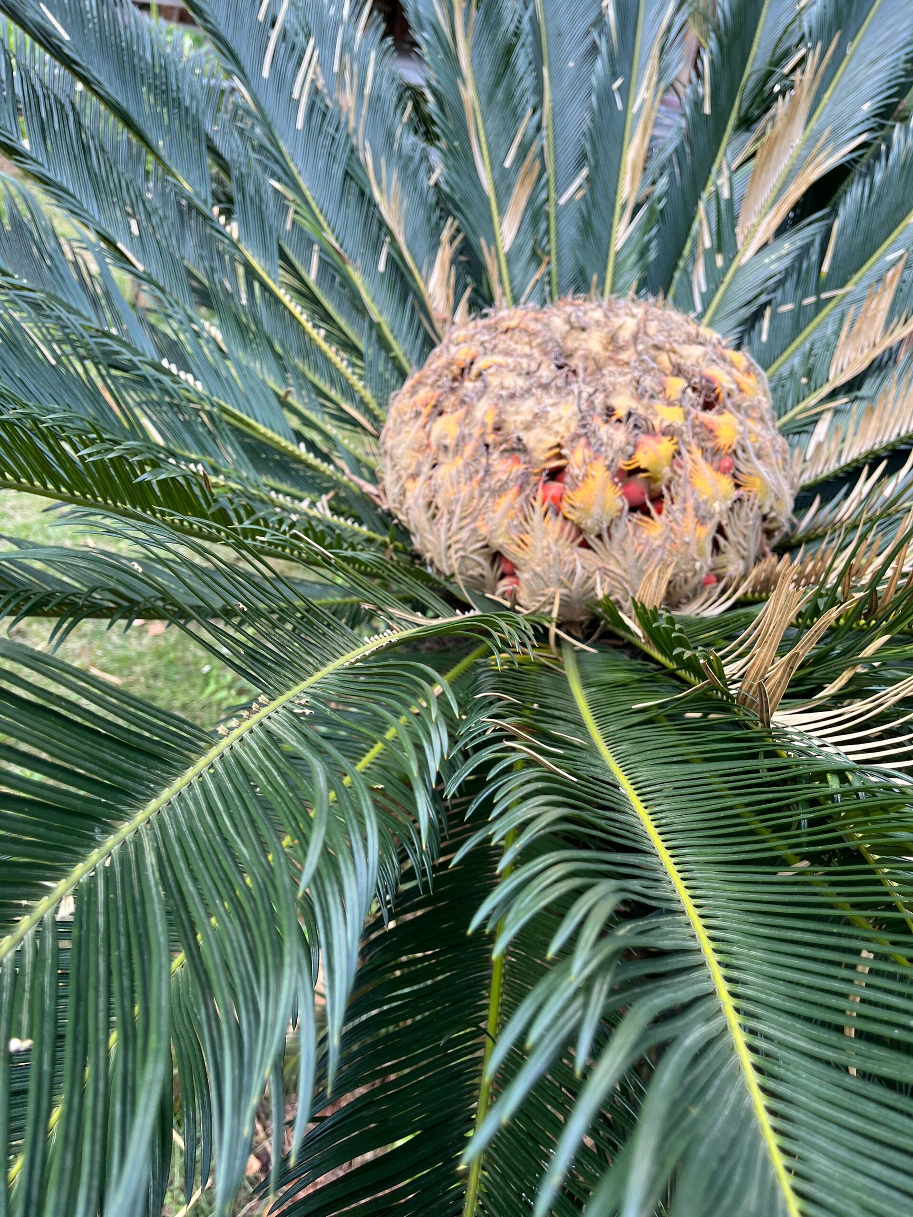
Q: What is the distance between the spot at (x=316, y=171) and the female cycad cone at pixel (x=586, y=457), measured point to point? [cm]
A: Approx. 53.1 cm.
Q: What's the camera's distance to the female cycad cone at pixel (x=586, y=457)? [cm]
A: Approx. 71.7 cm.
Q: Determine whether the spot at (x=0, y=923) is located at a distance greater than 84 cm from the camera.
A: No.
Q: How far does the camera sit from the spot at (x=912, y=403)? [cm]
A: Approx. 81.2 cm.
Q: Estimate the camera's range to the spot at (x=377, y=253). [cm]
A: Approx. 106.0 cm.
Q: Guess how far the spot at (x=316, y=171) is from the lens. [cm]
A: Approx. 98.7 cm.
